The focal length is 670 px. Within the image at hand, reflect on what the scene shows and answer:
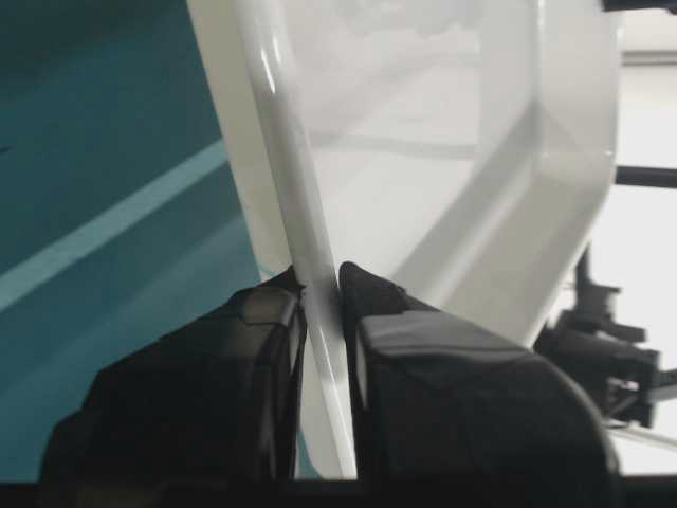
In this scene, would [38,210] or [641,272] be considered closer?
[38,210]

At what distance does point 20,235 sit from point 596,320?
0.731 metres

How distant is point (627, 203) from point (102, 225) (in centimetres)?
123.0

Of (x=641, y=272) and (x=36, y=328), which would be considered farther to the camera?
(x=641, y=272)

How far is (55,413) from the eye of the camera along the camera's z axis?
0.269 metres

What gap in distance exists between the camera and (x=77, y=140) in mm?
259

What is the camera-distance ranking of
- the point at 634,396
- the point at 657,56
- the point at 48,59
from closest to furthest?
the point at 48,59 → the point at 634,396 → the point at 657,56

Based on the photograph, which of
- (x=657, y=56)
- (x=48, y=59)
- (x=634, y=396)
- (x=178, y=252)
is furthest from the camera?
(x=657, y=56)

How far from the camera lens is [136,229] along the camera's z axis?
289mm

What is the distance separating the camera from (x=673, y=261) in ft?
4.281

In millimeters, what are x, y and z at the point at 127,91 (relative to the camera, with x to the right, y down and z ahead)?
(-80, -64, 272)

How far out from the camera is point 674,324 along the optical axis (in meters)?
1.371

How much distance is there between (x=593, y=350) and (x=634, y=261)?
0.653 m

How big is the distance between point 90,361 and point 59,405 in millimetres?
21

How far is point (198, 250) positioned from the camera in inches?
12.67

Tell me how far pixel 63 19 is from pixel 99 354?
134 mm

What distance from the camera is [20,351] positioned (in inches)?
9.99

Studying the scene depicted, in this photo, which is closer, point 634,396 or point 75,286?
point 75,286

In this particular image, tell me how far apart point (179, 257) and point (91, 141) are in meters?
0.071

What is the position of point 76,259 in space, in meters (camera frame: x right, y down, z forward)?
(-0.099, 0.004, 0.268)

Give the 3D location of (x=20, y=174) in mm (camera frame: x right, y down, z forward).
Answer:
(-111, -28, 244)

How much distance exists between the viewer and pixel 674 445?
1.476 m

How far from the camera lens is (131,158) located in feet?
0.920
